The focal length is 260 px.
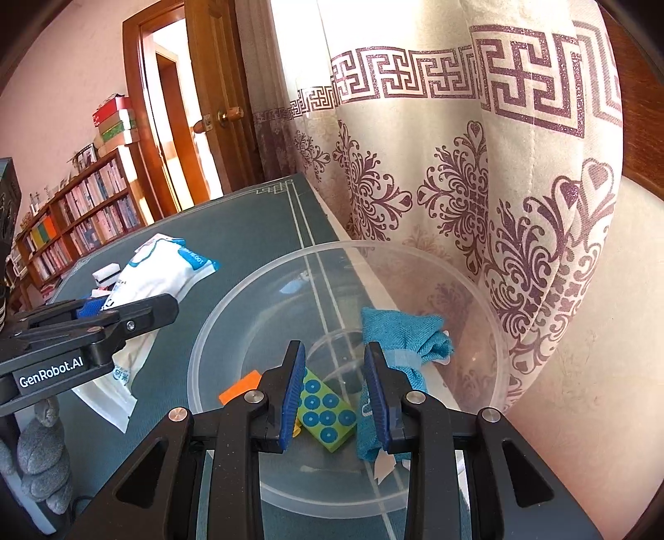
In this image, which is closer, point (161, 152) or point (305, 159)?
point (305, 159)

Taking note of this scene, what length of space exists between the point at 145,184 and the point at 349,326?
5.451 feet

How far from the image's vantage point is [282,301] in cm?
23.8

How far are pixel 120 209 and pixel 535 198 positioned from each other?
5.905 ft

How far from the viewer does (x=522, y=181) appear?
9.4 cm

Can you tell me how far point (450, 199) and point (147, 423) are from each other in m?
0.350

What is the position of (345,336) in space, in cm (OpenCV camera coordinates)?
(1.1, 4.4, 20.4)

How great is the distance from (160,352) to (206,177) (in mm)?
2737

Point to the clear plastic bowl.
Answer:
(414,254)

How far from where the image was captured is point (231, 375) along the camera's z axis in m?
0.183

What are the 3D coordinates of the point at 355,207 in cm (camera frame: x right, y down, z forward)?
(2.5, -8.1, 27.1)

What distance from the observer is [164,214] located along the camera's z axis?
54.57 inches

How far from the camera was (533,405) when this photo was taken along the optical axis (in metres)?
0.158

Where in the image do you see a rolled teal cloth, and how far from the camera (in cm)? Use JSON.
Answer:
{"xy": [397, 332], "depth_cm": 15.2}

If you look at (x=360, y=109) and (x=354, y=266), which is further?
(x=354, y=266)

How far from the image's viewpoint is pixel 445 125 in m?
0.180

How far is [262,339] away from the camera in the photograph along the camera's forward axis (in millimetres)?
213

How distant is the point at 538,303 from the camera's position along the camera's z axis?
0.113 metres

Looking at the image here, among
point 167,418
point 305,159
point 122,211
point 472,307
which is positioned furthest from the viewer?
point 122,211
